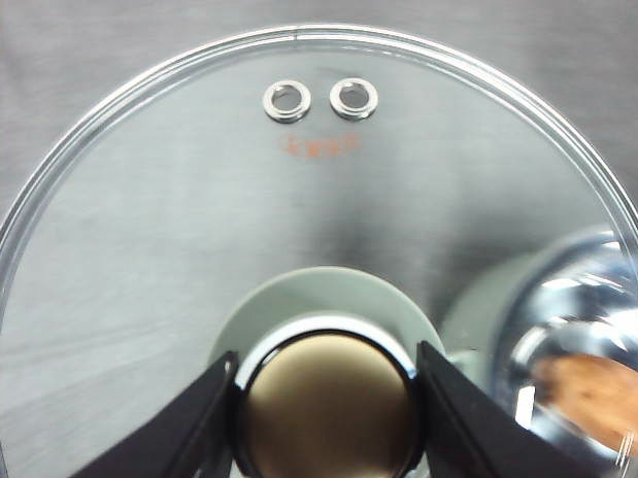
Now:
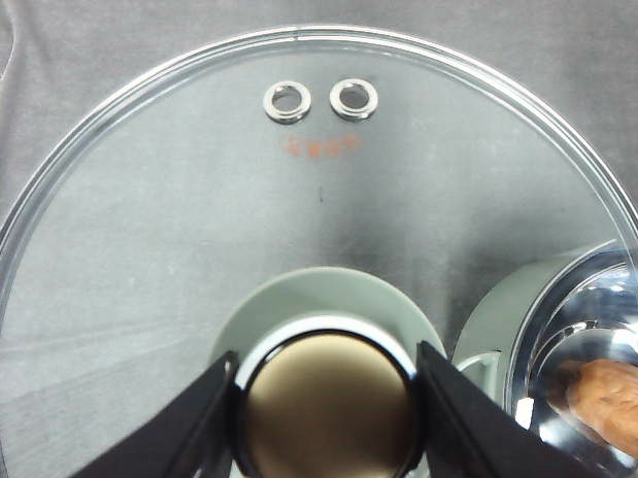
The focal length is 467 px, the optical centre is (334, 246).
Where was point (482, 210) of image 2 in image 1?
[471, 208]
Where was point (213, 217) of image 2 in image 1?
[207, 216]
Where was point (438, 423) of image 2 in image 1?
on the gripper
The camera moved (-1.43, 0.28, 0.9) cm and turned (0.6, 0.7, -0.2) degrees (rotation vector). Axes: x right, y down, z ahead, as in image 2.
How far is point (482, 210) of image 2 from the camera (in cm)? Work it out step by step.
Same point in image 1: (471, 208)
Lens distortion: small
Corrected for the turn = (471, 208) rotated by (-0.6, -0.7, 0.2) degrees = (465, 214)
Parallax in x = 465 − 482 = -17 px
Pixels from centre = 465 − 334 = 131 px
Depth = (focal length × move right − pixels from centre × move ahead) ÷ parallax = (467 × (-1.43) − 131 × 0.9) ÷ (-17) = (-667.81 − 117.9) ÷ (-17) = -785.71 ÷ (-17) = 46.2 cm
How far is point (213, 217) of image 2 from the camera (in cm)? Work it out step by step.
Same point in image 1: (207, 216)
Lens distortion: small
Corrected for the turn = (207, 216) rotated by (-0.6, -0.7, 0.2) degrees = (201, 220)
Parallax in x = 201 − 213 = -12 px
Pixels from centre = 201 − 334 = -133 px
Depth = (focal length × move right − pixels from centre × move ahead) ÷ parallax = (467 × (-1.43) − (-133) × 0.9) ÷ (-12) = (-667.81 − (-119.7)) ÷ (-12) = -548.11 ÷ (-12) = 45.7 cm
